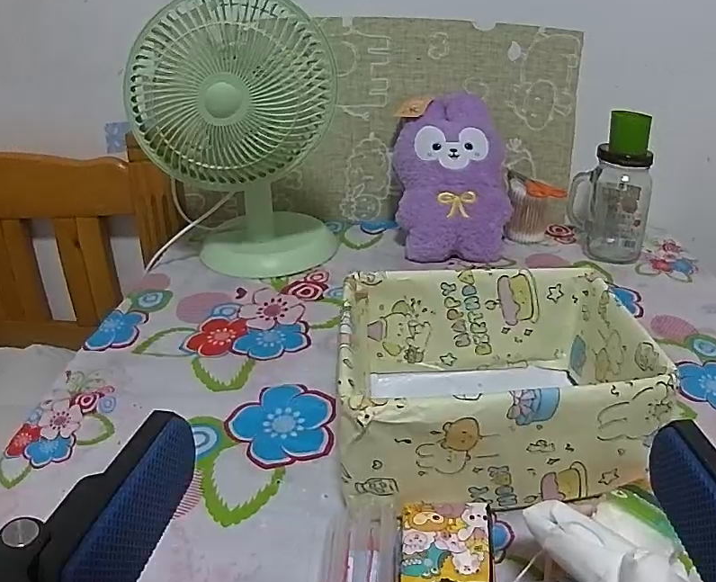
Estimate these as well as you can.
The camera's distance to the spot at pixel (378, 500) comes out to 30.7 centimeters.
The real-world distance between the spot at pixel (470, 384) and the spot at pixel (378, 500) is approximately 14.6 centimeters.
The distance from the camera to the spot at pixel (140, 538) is 8.6 centimeters.
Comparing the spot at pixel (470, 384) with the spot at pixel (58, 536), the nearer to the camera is the spot at pixel (58, 536).
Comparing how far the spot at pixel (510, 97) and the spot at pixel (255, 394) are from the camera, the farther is the spot at pixel (510, 97).
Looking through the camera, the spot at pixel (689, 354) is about 45.4 centimeters away.
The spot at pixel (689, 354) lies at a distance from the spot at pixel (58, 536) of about 52.4 centimeters.
